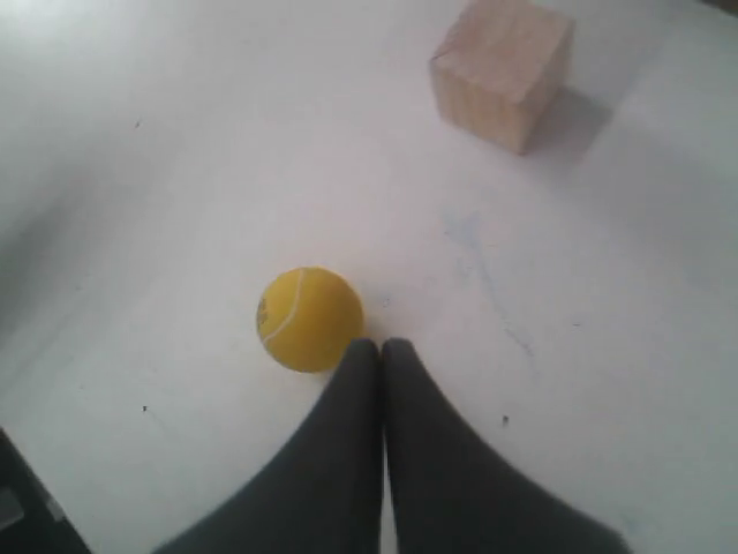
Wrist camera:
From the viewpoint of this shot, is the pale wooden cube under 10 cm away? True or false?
false
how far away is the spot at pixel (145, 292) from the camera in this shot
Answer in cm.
about 38.9 cm
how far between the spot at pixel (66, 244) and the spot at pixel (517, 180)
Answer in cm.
about 32.2 cm
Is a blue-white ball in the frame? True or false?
false
